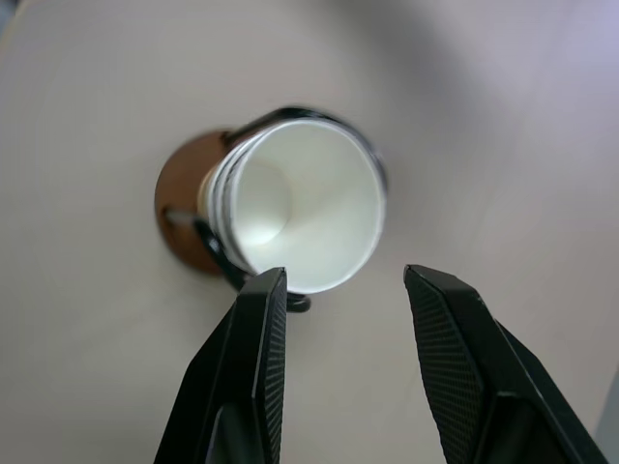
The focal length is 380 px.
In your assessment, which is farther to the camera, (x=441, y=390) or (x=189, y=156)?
(x=189, y=156)

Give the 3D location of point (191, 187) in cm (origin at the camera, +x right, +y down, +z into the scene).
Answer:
(-7.4, -3.0, 25.0)

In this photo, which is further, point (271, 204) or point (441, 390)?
point (271, 204)

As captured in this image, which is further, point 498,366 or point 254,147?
point 254,147

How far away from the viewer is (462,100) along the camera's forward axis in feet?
1.18

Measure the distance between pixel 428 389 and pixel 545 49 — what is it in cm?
45.8

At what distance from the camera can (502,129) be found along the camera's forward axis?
0.39 m

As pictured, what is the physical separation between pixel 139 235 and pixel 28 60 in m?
0.11

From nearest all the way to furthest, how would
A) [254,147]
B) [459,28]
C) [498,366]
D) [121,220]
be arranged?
[498,366] < [254,147] < [121,220] < [459,28]

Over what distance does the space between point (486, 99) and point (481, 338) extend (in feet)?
1.23

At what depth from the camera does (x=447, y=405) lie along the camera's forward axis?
0.07 meters

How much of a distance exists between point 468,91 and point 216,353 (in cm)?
37.6

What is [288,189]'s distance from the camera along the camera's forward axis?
0.27m

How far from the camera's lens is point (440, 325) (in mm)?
75

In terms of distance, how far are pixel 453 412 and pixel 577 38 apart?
1.691 ft

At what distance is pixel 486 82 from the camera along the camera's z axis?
1.219 feet

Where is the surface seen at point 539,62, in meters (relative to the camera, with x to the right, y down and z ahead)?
(0.251, -0.183, 0.403)

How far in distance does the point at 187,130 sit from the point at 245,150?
8.6 centimetres

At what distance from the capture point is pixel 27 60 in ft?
0.67

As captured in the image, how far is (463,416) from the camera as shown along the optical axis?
2.60 inches

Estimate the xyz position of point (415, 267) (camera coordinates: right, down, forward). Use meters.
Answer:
(0.029, 0.009, 0.098)

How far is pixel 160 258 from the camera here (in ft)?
0.83

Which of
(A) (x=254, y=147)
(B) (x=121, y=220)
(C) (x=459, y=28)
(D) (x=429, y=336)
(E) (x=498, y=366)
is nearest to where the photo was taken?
(E) (x=498, y=366)
